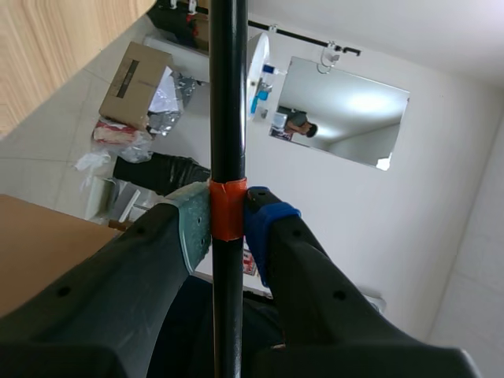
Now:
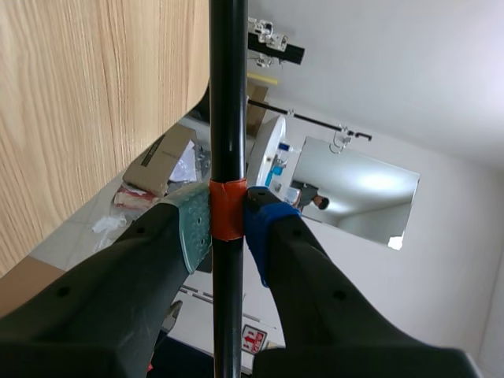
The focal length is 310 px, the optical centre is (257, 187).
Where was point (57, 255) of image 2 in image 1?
[43, 195]
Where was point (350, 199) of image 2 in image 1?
[340, 123]
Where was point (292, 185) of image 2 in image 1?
[279, 110]
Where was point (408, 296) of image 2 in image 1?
[393, 214]
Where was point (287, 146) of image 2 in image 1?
[271, 68]
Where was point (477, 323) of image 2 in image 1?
[455, 234]
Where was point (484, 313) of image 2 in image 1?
[463, 225]
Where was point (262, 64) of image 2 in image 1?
out of view
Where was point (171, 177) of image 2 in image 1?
[151, 108]
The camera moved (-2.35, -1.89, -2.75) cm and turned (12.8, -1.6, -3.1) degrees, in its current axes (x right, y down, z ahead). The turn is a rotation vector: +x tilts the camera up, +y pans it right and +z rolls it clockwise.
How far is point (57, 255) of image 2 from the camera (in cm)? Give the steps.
Same point in image 1: (43, 195)
Lens distortion: small
Without the rotation = (43, 195) rotated by (-12.8, 1.6, 3.1) degrees = (48, 253)
Disparity in x = 48 - 57 = -9 px, too small to triangulate
Depth ~ 142.1 cm
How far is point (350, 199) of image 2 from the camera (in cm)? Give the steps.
Same point in image 1: (340, 123)
Lens distortion: small
Without the rotation = (340, 123) rotated by (-12.8, 1.6, 3.1) degrees = (349, 198)
Disparity in x = 349 - 350 = -1 px, too small to triangulate
Depth ~ 229.8 cm
